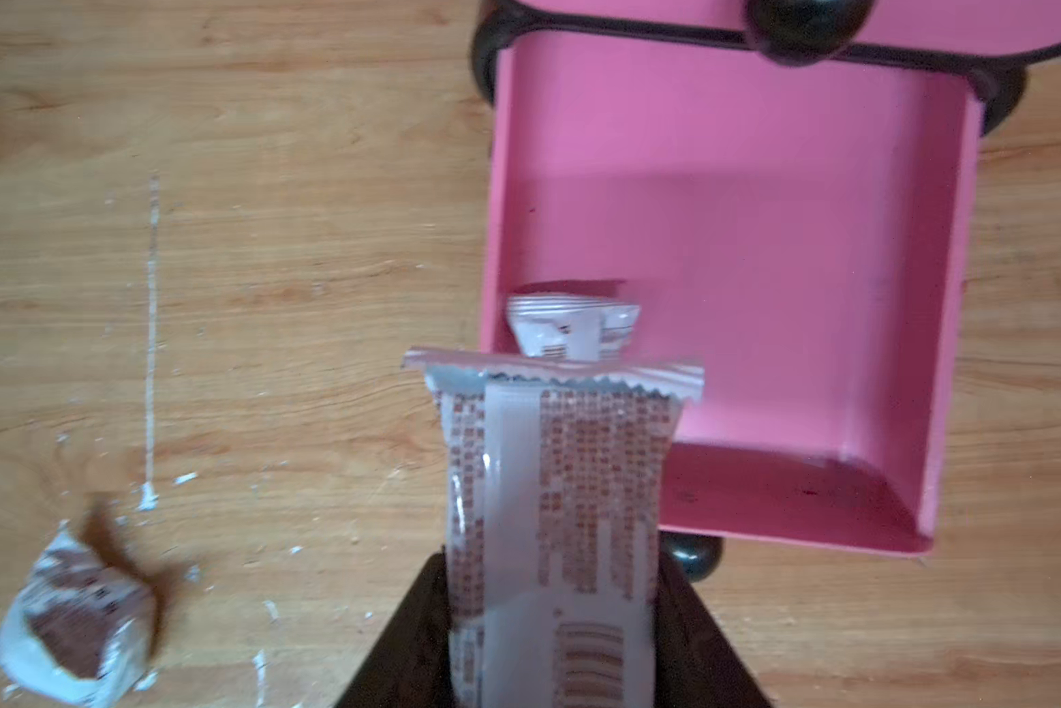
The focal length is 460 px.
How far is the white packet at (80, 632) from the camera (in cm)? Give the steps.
Real size ~ 6.2 cm
Opposite edges: (21, 589), (140, 677)
Size in pixels = sqrt((140 - 21)**2 + (677 - 589)**2) = 148 px
Depth = focal length * real size / size in pixels = 460 * 6.2 / 148 = 19.3 cm
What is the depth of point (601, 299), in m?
0.187
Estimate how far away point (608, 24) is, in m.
0.149
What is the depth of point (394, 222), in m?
0.269
